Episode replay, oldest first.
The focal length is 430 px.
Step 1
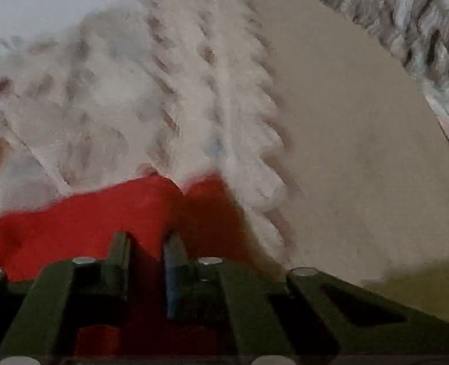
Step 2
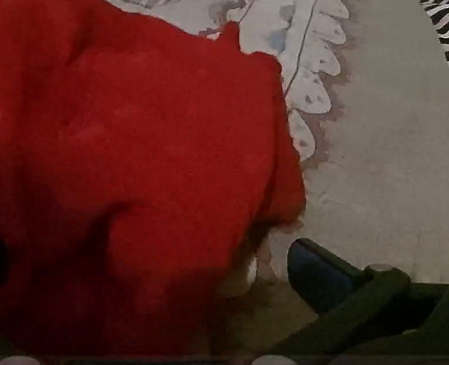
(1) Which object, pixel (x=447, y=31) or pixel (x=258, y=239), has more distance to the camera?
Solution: pixel (x=447, y=31)
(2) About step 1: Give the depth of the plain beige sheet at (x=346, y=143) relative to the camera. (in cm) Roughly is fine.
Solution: 29
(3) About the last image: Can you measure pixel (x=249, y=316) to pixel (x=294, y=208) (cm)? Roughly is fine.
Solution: 6
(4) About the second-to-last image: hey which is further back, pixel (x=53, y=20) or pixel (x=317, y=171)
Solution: pixel (x=53, y=20)
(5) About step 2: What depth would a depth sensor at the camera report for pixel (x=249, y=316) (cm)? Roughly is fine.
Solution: 17
